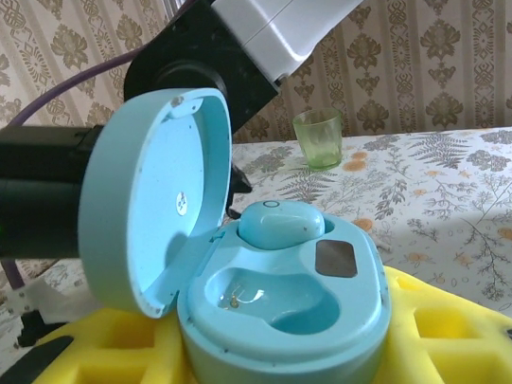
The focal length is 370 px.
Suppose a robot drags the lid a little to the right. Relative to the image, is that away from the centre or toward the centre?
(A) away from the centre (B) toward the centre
B
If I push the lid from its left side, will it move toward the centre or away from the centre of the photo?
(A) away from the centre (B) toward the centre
B
